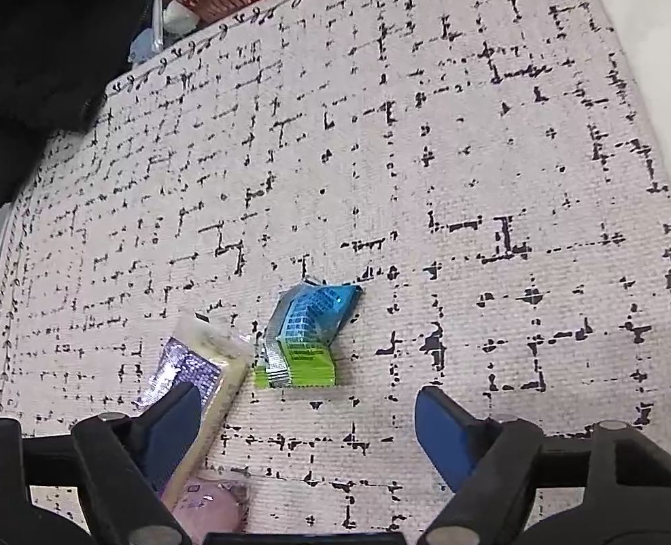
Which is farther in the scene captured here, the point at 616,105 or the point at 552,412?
the point at 616,105

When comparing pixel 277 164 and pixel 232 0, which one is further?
pixel 232 0

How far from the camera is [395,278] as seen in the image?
23.7cm

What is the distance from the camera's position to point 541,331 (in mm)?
197

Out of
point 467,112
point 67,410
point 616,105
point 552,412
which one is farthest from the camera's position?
point 67,410

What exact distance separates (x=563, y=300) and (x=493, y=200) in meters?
0.058

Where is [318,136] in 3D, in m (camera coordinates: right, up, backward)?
(-0.010, 0.081, -0.296)

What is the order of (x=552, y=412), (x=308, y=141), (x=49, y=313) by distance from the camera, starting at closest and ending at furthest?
(x=552, y=412)
(x=308, y=141)
(x=49, y=313)

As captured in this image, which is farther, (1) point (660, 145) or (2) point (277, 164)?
(2) point (277, 164)

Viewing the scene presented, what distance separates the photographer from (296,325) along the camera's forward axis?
0.741 feet

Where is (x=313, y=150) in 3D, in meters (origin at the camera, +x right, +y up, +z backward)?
(-0.013, 0.072, -0.295)

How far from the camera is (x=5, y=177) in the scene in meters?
0.505

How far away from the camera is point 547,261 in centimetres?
20.5

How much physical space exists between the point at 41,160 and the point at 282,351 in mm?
472

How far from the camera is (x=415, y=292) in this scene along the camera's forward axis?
22.9 centimetres

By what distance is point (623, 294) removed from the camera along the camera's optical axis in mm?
185

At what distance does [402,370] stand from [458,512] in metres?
0.156

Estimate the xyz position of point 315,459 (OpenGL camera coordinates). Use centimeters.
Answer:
(-0.9, -8.8, -22.8)

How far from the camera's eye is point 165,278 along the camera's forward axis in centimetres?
33.5

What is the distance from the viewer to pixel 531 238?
21.2cm

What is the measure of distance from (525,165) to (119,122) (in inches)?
14.79

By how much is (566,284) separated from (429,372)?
2.75 inches
